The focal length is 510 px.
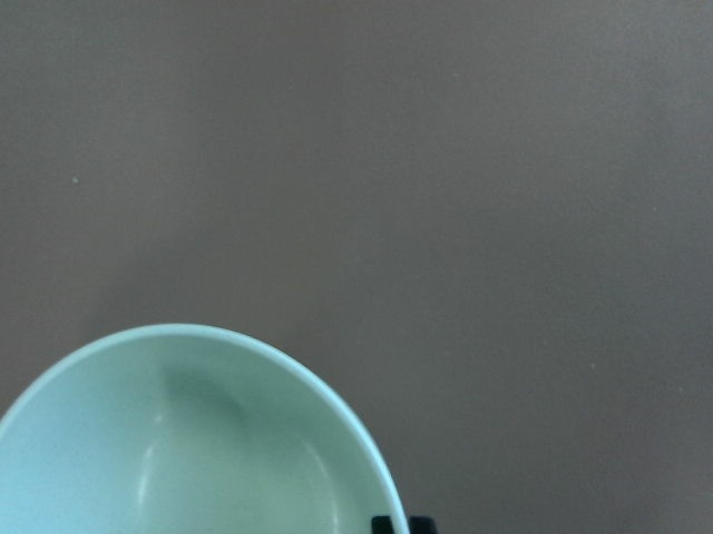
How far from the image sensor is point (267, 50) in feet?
0.757

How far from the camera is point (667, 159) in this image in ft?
0.603

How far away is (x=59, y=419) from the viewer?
183 millimetres

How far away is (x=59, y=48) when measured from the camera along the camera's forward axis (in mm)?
262

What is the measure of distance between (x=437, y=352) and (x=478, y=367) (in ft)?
0.053

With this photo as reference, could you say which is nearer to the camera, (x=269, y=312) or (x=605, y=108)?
(x=605, y=108)

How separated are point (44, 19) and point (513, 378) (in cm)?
28.9

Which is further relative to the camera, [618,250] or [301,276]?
[301,276]

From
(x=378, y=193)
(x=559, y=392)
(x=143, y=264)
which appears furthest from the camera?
(x=143, y=264)

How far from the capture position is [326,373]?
0.206 metres

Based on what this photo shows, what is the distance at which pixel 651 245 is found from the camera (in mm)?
182

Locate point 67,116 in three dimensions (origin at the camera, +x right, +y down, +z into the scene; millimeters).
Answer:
(-144, -74, 255)

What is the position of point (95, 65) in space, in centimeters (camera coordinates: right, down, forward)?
(-13.0, -9.9, 25.5)

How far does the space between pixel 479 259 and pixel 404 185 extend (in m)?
0.042

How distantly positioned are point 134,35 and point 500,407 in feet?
0.783

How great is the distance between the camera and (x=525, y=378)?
0.188 m

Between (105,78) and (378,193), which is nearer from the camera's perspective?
(378,193)

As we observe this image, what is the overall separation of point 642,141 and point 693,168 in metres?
0.019

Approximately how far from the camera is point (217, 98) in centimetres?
23.4

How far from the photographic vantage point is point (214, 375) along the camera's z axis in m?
0.195

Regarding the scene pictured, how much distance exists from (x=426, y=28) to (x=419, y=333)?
125mm

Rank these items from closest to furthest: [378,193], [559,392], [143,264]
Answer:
[559,392] → [378,193] → [143,264]

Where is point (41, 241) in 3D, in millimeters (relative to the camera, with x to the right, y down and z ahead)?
(-154, -11, 251)
